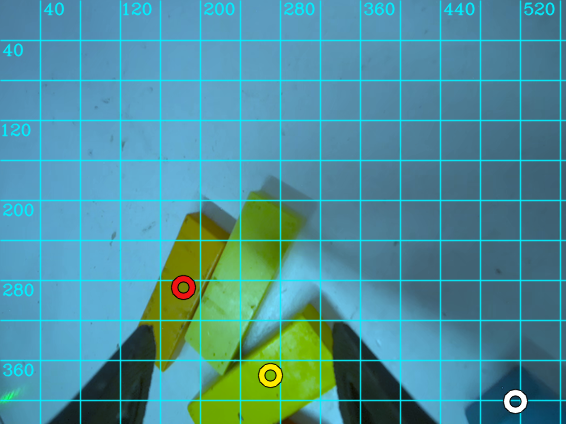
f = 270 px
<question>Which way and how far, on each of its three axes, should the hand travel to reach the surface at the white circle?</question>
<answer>9.4 centimeters to the right / 2.0 centimeters down / 0.7 centimeters back.</answer>
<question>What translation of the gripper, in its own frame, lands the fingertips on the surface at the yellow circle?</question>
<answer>1.0 centimeters to the right / 5.2 centimeters down / 1.9 centimeters forward.</answer>
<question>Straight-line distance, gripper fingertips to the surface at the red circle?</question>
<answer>7.4 centimeters.</answer>
